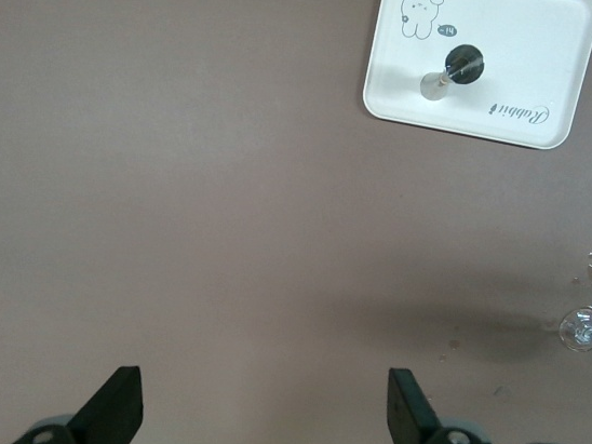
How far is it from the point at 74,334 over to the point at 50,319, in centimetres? About 4 cm
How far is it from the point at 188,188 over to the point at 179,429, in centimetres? About 40 cm
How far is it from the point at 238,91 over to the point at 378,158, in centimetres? About 23 cm
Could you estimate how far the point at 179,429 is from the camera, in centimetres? About 68 cm
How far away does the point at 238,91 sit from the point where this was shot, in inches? About 25 in
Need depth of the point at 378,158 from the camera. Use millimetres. About 633 mm
